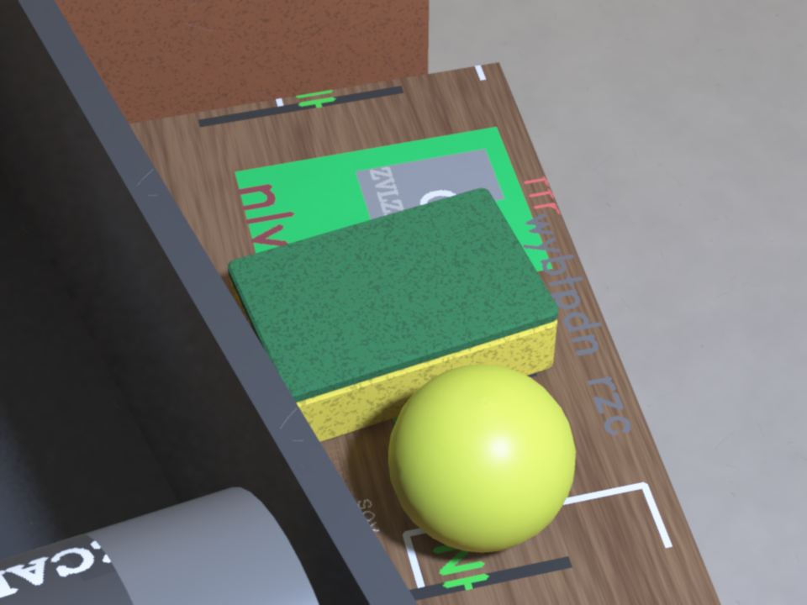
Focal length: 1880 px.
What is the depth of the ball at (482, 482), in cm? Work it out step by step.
Actual size ≈ 6.5 cm
Edge pixels: (482, 365), (482, 551)
Size in pixels = 551 - 365 = 186 px
Distance from the camera = focal length · actual size / size in pixels = 1880 · 6.5 / 186 = 65.7 cm
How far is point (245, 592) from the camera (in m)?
0.43
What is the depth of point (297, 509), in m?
0.51
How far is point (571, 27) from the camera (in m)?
2.12
